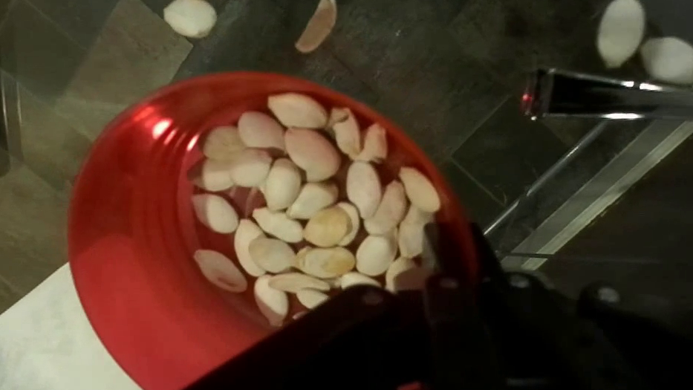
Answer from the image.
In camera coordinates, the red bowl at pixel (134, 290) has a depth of 184 mm.
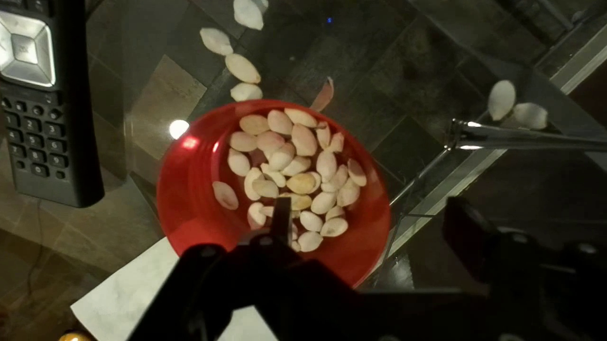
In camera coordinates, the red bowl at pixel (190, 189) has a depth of 201 mm.
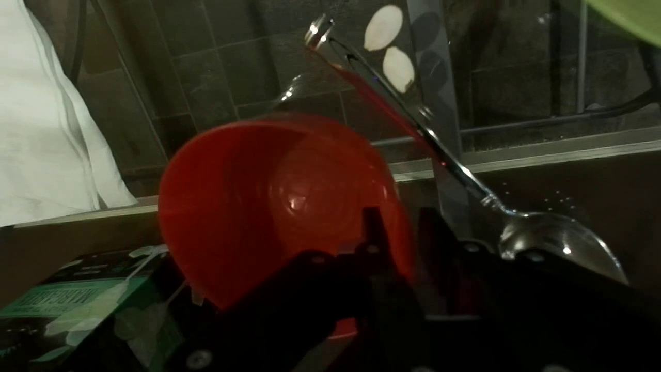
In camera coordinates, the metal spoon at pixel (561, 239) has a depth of 173 mm.
